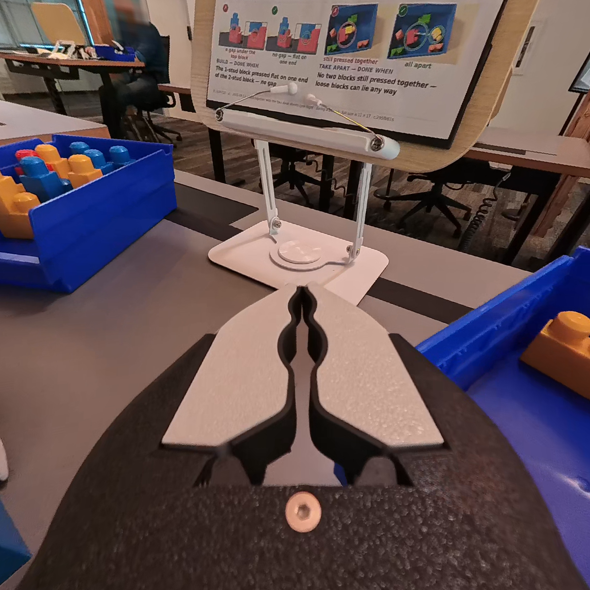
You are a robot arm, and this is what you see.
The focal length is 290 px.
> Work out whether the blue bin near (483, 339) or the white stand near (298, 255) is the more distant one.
white stand
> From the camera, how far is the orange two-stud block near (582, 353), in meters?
0.243
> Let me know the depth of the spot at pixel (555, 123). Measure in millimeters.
4974
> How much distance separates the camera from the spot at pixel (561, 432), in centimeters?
22.6
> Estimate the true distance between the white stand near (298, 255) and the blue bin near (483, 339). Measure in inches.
10.1
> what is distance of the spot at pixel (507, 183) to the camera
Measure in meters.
1.271
